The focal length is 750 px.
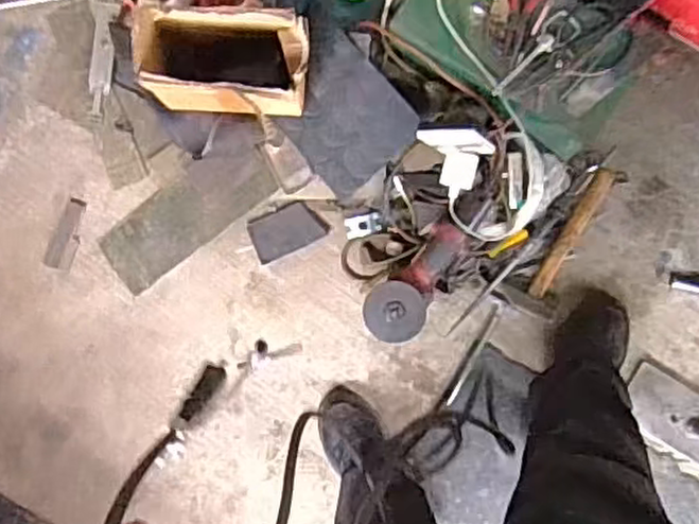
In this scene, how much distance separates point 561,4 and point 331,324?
55.6cm

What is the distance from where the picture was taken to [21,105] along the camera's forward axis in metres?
1.138

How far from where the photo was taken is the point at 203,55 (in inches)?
40.13

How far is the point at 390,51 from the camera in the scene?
3.600ft

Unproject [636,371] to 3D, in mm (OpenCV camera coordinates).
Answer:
(439, 169, 1172)

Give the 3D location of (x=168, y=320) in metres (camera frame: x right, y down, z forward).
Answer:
(-0.283, 0.092, 1.148)

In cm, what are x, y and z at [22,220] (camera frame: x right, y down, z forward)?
(-50.9, -6.5, 114.0)

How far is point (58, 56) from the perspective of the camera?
1.131 m

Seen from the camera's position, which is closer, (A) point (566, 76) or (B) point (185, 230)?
(A) point (566, 76)

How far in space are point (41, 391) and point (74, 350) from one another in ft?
0.276

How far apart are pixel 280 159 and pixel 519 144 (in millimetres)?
348

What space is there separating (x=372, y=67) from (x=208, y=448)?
24.58 inches

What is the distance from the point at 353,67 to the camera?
1062 mm

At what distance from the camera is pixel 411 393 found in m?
1.177

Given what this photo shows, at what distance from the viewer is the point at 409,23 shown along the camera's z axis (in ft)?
3.476

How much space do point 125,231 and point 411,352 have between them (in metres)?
0.482

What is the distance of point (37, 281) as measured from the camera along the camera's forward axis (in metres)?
1.143

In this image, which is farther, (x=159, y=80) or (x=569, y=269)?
(x=569, y=269)

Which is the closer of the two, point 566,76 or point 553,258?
point 566,76

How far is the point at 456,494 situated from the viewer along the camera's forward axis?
1.168m

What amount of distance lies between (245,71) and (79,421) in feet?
1.973
